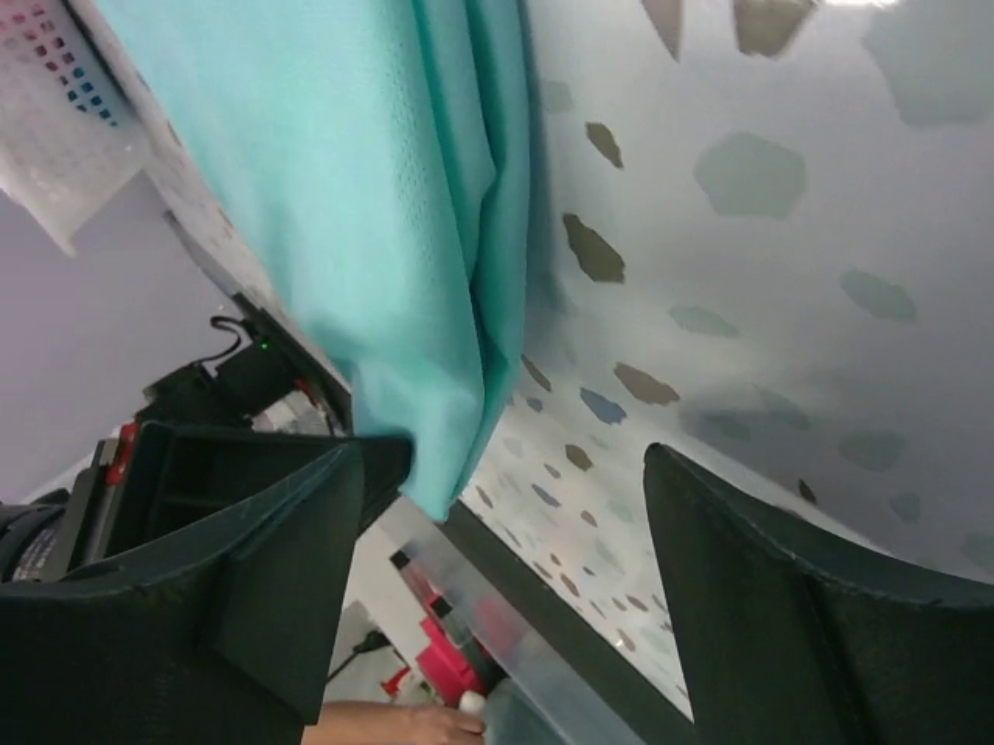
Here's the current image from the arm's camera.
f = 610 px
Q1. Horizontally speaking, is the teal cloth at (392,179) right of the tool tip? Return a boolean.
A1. false

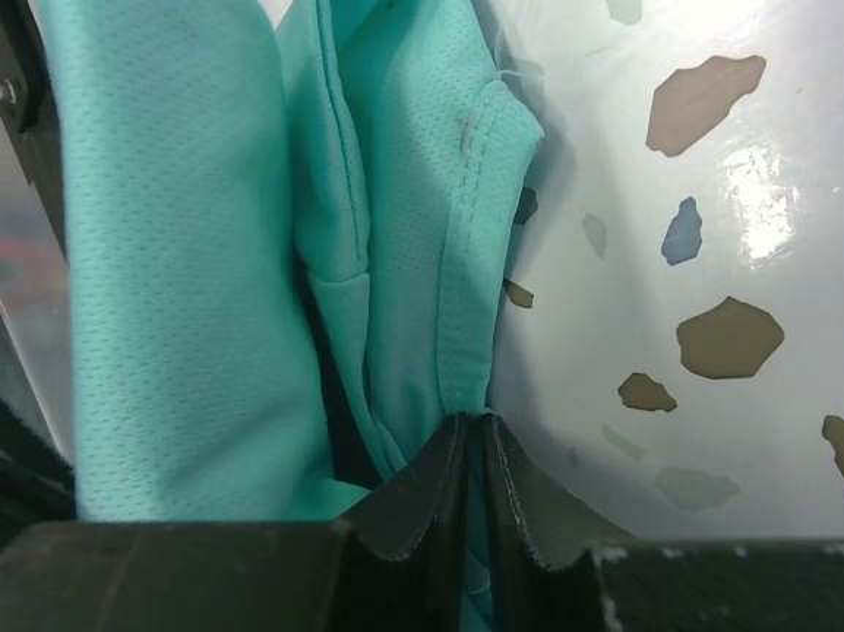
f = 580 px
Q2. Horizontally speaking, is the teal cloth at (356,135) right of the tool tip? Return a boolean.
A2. false

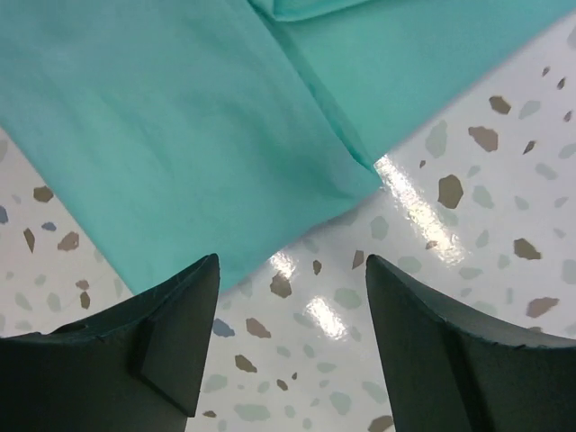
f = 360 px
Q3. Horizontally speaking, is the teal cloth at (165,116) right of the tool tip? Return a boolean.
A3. false

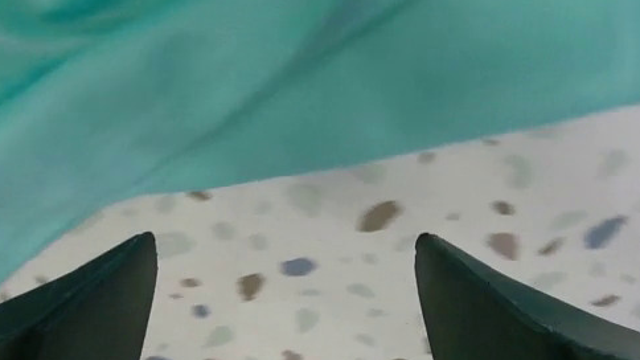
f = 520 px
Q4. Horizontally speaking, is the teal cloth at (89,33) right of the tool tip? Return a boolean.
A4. false

